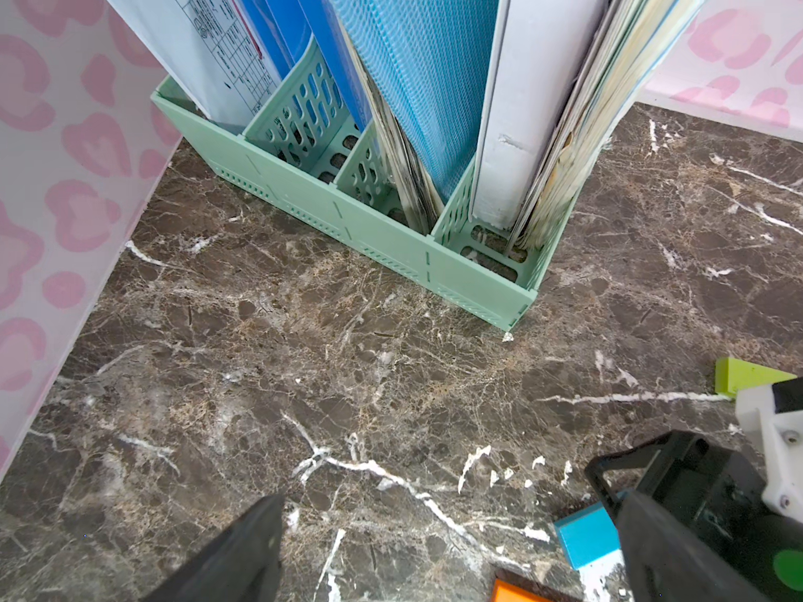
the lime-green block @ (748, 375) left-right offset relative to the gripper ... 25.9 centimetres to the right
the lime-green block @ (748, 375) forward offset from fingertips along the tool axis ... 18.8 centimetres
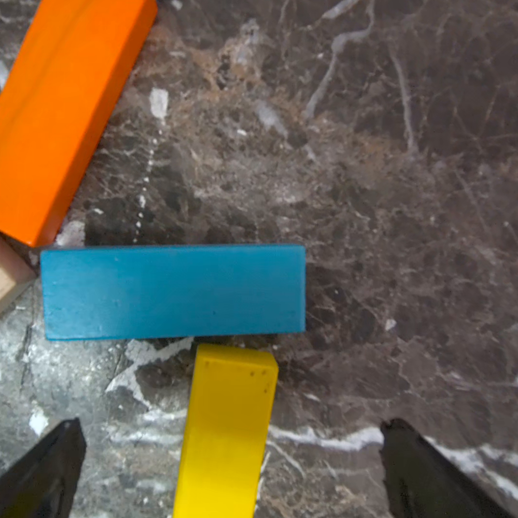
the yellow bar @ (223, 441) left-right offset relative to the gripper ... 0.3 centimetres to the left
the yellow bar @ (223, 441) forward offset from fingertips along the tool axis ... 1.4 centimetres
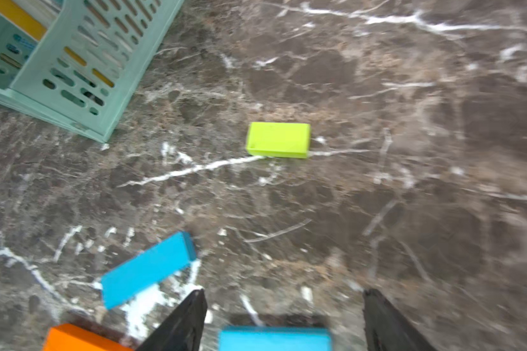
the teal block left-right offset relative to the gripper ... 0.7 centimetres to the left
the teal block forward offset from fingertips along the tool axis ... 3.2 centimetres
